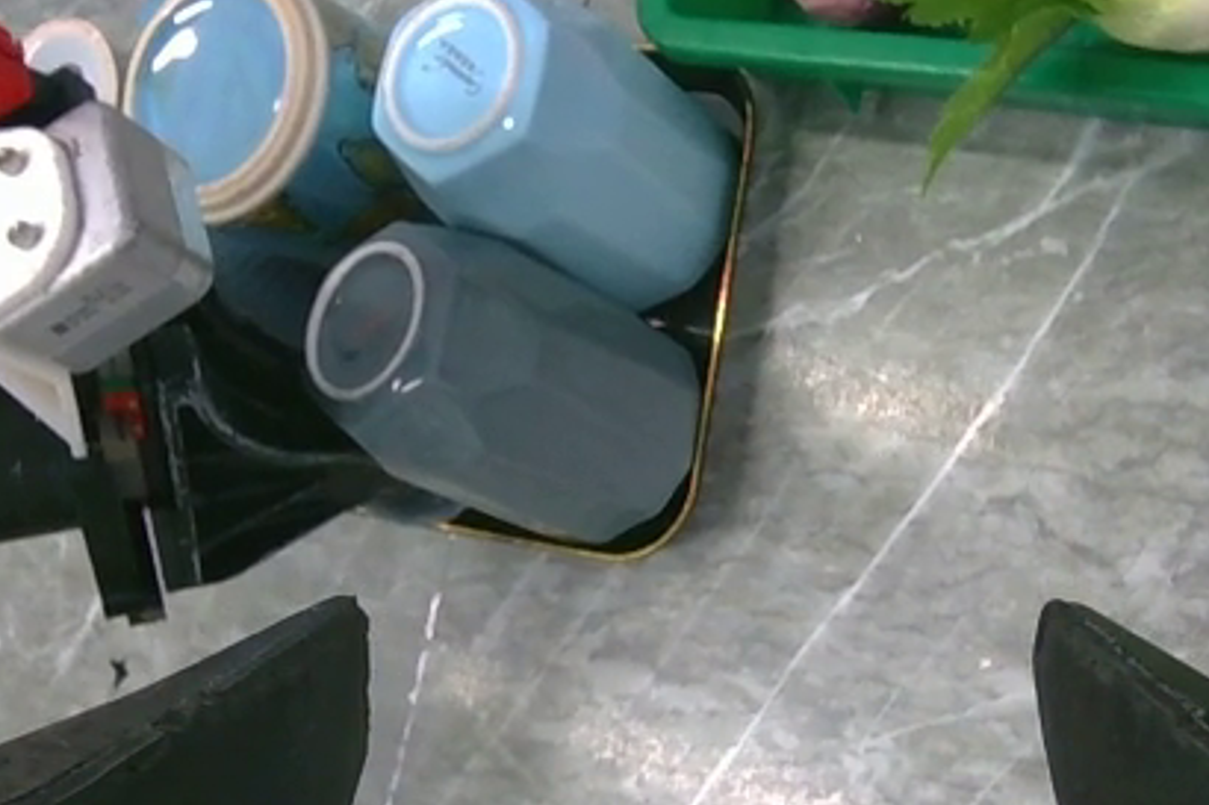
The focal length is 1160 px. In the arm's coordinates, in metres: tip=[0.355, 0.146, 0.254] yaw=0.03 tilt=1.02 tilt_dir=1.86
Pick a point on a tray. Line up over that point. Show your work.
Tray: at (691, 316)
Going straight down, the gripper lands at: (1030, 610)
Error right in the image: about -0.115 m
Error up in the image: about 0.104 m
Image right, in the arm's axes = (cos(yaw), sin(yaw)) = (cos(0.03), sin(0.03)) = (1.000, 0.030)
Image up, in the arm's axes = (-sin(yaw), cos(yaw)) = (-0.030, 1.000)
Move = error right * image right + error up * image up = -0.115 * (1.000, 0.030) + 0.104 * (-0.030, 1.000) = (-0.118, 0.101) m
Goal = tip + move = (0.355, 0.146) + (-0.118, 0.101) = (0.237, 0.247) m
Distance to move = sqrt((-0.118)^2 + 0.101^2) = 0.155 m
Lined up already (within 0.02 m)? 0.155 >= 0.02, so no
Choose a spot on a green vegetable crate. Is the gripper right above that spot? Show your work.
Green vegetable crate: at (715, 7)
Going straight down, the gripper lands at: (1030, 610)
Error right in the image: about -0.089 m
Error up in the image: about 0.198 m
Image right, in the arm's axes = (cos(yaw), sin(yaw)) = (cos(0.03), sin(0.03)) = (1.000, 0.030)
Image up, in the arm's axes = (-sin(yaw), cos(yaw)) = (-0.030, 1.000)
Move = error right * image right + error up * image up = -0.089 * (1.000, 0.030) + 0.198 * (-0.030, 1.000) = (-0.095, 0.195) m
Goal = tip + move = (0.355, 0.146) + (-0.095, 0.195) = (0.260, 0.341) m
Distance to move = sqrt((-0.095)^2 + 0.195^2) = 0.217 m
Lined up (within 0.02 m)? 0.217 >= 0.02, so no
